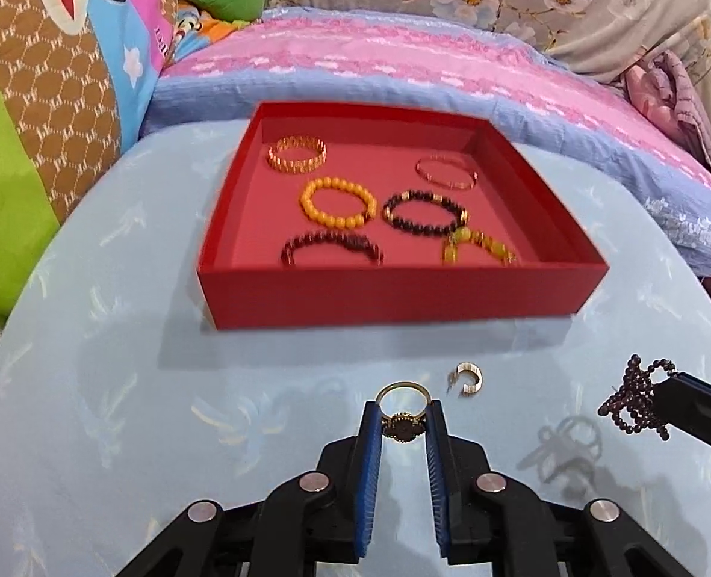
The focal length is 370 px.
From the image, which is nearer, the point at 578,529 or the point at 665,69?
the point at 578,529

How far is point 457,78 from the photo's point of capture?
525 millimetres

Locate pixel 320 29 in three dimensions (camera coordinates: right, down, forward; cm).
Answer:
(-10.5, -62.9, 73.7)

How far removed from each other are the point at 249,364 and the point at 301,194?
159mm

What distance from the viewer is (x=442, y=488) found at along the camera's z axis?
7.5 cm

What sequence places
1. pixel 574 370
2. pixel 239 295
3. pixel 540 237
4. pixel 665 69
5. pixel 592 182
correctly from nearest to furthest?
pixel 239 295 → pixel 574 370 → pixel 540 237 → pixel 592 182 → pixel 665 69

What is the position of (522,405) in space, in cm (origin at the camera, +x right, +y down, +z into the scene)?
(9.2, 6.5, 18.4)

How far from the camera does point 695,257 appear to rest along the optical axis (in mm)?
484

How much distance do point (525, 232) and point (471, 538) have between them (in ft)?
0.914

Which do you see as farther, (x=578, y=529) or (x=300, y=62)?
(x=300, y=62)

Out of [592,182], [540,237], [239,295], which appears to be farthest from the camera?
[592,182]

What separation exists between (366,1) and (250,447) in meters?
1.254

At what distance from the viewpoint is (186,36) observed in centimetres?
52.0

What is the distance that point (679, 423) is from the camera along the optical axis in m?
0.095

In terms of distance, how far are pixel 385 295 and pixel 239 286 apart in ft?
0.244

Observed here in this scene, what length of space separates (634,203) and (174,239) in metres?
0.527

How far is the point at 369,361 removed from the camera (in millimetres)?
199

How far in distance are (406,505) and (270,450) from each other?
0.068 metres

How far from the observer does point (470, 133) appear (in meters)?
0.366

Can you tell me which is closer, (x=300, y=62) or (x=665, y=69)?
(x=300, y=62)

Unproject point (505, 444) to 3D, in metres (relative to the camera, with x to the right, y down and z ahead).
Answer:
(0.077, 0.081, 0.169)

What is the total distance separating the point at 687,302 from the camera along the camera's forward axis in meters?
0.259

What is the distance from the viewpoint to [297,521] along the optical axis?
0.064 metres
